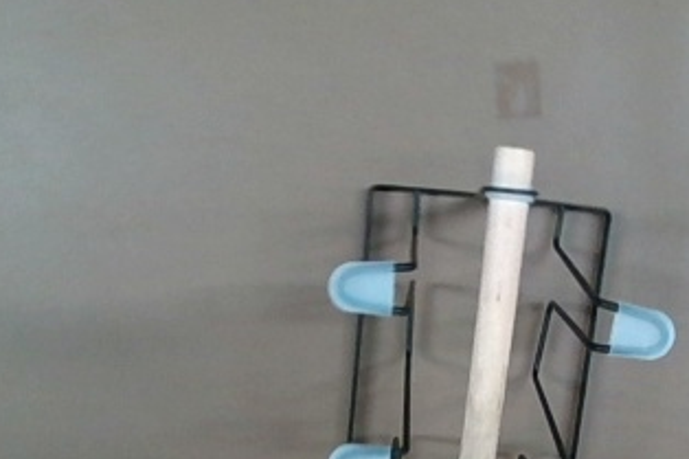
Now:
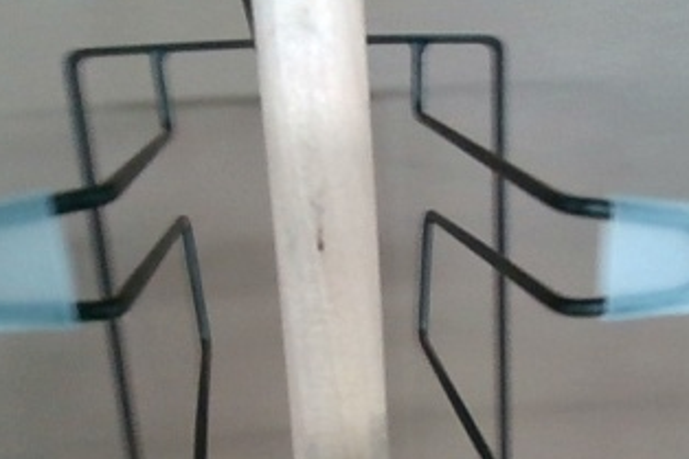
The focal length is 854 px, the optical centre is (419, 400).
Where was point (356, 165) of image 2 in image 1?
moved
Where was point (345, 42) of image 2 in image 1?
moved
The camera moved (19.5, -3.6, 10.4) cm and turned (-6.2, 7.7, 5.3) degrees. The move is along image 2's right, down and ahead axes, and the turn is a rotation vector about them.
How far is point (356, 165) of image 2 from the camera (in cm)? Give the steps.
In image 1: it moved, so can't triangulate
Estimated depth ≈ 10.9 cm
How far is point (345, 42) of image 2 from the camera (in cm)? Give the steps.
In image 1: it moved, so can't triangulate
Estimated depth ≈ 10.5 cm
